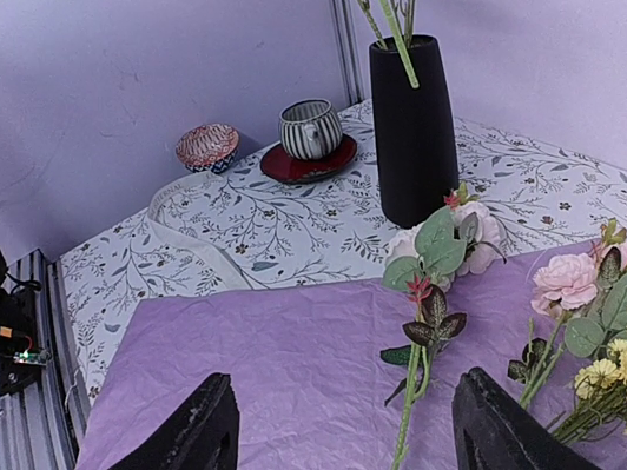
To protect a centred gripper from the tall matte black tapered vase, on which side should a bumper pad go, right or left?
Answer:
Right.
Is the tall matte black tapered vase inside a full-height crop that spans from the image's right edge to the gripper?
Answer:
Yes.
